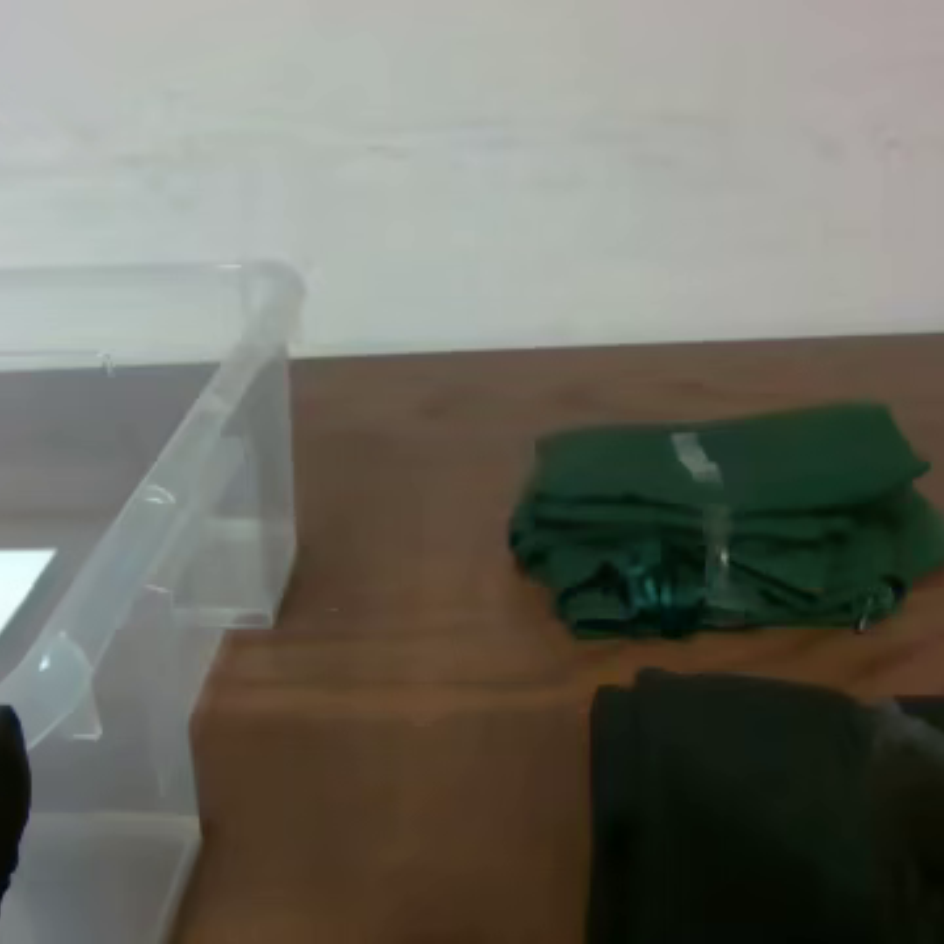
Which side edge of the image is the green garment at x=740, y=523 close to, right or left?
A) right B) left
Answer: A
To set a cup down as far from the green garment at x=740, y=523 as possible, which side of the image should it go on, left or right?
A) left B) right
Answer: A
